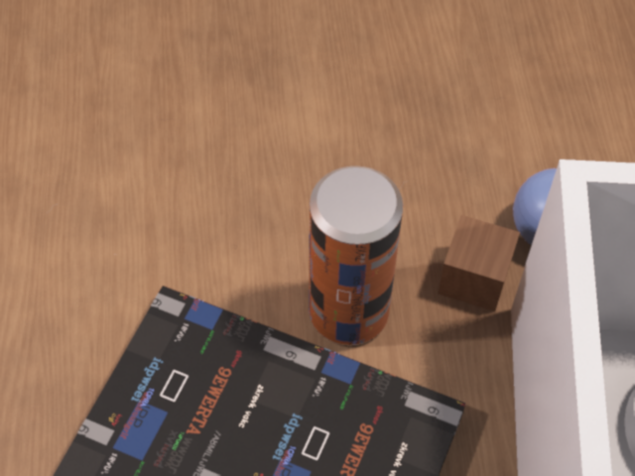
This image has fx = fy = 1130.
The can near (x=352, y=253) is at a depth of 636 millimeters.
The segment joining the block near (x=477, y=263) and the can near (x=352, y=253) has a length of 123 millimeters.
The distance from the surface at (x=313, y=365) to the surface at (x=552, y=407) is 172 millimeters.
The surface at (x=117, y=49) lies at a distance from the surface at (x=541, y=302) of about 405 millimeters.
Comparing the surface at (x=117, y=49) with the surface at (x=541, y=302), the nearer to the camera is the surface at (x=541, y=302).
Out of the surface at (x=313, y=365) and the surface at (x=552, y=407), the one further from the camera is the surface at (x=313, y=365).
